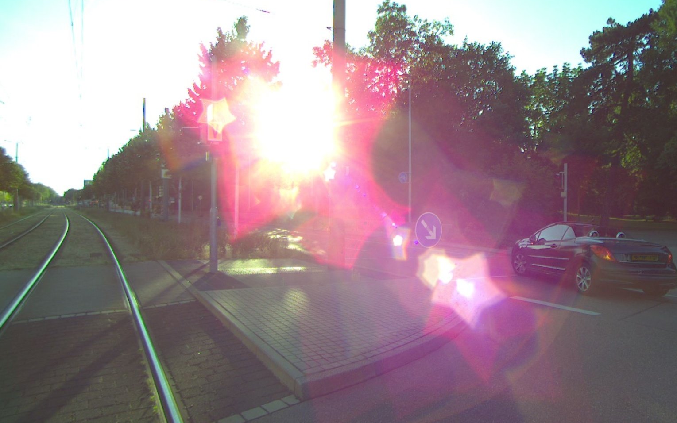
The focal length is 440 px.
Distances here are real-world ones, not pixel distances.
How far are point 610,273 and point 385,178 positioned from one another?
21129 mm

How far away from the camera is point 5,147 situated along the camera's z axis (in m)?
45.2

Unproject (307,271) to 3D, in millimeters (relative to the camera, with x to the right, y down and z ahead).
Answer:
(-678, 1301, 9954)

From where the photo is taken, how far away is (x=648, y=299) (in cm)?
756

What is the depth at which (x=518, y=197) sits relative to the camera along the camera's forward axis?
800 inches

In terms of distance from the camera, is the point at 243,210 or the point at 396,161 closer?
the point at 396,161

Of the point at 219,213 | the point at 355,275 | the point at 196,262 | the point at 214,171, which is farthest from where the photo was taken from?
the point at 214,171

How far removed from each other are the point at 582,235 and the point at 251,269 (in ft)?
23.5

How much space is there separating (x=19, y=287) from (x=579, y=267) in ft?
33.1

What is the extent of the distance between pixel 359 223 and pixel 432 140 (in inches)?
270

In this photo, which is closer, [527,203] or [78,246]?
[78,246]

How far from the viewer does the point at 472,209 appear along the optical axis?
846 inches

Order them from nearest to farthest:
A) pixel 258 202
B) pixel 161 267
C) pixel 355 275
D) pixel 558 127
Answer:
pixel 355 275
pixel 161 267
pixel 558 127
pixel 258 202

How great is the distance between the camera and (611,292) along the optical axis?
323 inches

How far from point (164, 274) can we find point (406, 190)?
19.4 meters

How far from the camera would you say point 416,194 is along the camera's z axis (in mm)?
26592

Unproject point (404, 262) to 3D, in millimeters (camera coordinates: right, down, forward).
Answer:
(1933, 1432, 12631)

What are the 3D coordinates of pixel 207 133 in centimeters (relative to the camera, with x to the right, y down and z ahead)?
(-279, -162, 959)

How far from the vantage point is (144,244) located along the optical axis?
13935mm

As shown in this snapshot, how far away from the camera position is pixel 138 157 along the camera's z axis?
1270 inches

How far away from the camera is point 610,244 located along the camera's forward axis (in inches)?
295

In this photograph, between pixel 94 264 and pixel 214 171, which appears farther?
pixel 214 171

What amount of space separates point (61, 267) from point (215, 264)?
10.5 ft
